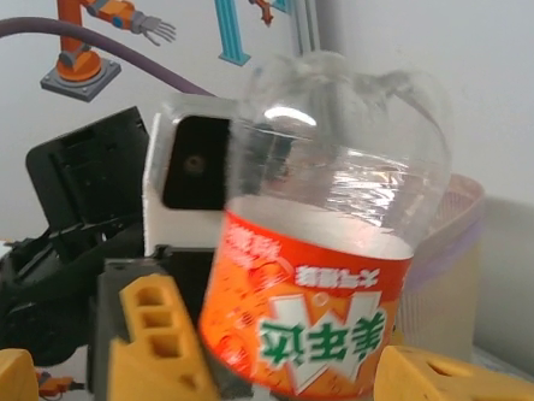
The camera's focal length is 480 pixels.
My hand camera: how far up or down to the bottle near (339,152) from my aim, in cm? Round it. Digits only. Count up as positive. 3
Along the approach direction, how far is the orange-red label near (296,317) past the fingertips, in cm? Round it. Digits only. 3
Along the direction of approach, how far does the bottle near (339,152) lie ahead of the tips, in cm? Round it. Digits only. 5
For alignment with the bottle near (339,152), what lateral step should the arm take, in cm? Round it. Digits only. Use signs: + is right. 4
